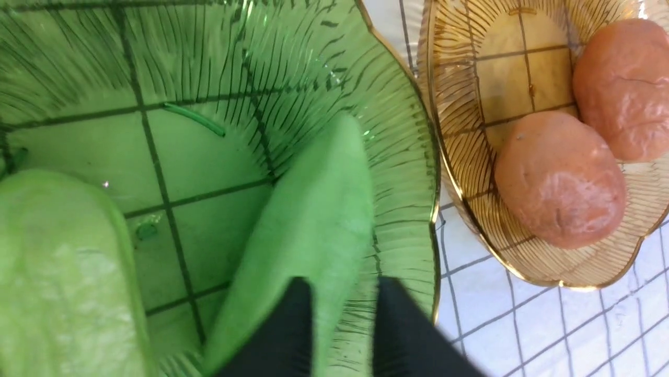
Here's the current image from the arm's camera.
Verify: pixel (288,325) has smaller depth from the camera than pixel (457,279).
Yep
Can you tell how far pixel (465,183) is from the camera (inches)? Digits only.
10.9
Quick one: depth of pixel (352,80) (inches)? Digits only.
8.3
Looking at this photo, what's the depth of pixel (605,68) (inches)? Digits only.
11.6
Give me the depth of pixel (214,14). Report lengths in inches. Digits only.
7.6
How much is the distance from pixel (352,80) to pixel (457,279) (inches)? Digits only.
5.4
